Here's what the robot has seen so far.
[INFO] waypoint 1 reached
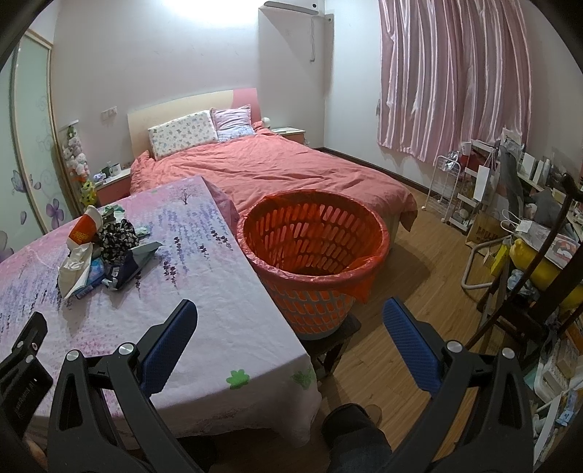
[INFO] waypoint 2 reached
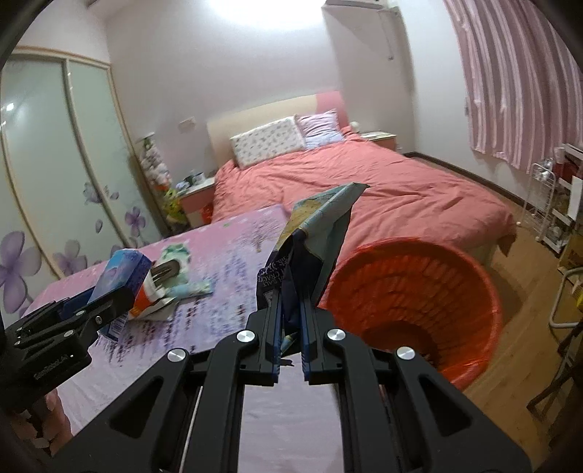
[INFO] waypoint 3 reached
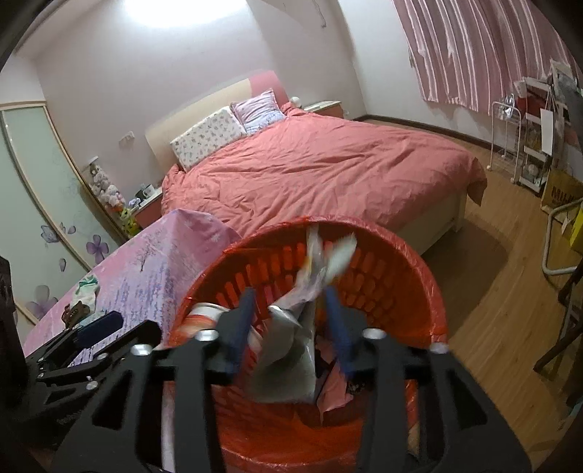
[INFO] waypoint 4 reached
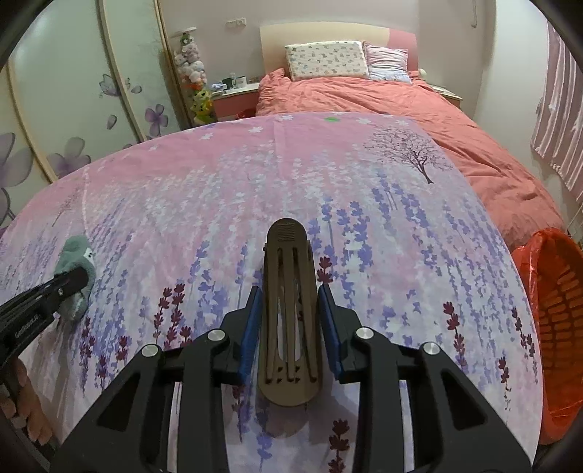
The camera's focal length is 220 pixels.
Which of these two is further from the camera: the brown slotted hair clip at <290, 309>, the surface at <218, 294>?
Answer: The surface at <218, 294>.
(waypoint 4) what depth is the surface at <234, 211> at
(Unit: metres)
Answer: 0.19 m.
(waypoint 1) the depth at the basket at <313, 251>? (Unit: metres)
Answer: 0.59 m.
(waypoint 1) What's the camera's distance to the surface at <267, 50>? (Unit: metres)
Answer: 2.06 m.
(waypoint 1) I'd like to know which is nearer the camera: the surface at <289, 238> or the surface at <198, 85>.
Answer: The surface at <289, 238>.
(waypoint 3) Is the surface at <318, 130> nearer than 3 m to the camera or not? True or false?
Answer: True.
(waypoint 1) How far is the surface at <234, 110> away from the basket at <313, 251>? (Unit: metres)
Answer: 2.24 m.
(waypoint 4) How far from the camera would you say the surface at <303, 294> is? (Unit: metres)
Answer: 0.11 m.
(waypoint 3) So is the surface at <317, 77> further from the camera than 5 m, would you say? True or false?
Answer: False.
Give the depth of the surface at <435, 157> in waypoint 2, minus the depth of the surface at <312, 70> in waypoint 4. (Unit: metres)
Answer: 0.98 m.
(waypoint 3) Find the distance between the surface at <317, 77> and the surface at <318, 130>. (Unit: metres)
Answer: 1.45 m.
